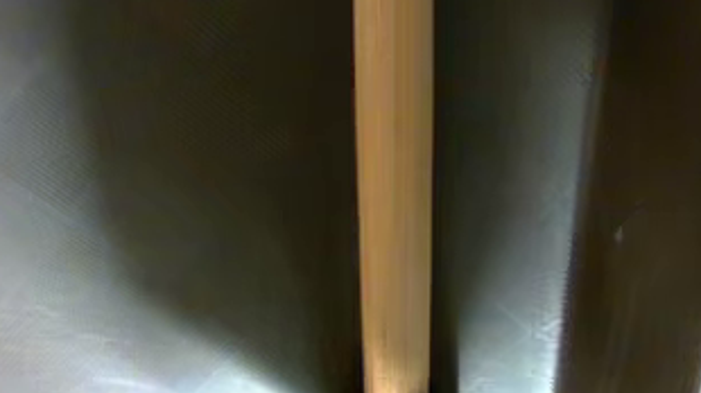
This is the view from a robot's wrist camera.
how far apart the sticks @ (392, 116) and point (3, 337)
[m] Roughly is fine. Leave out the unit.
0.06
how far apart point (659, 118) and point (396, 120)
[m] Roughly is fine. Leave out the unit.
0.03
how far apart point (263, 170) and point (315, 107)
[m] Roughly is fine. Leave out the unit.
0.01
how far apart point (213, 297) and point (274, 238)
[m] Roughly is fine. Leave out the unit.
0.01
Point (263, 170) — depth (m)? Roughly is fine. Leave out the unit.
0.08
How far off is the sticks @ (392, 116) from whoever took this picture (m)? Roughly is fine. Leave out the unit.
0.08
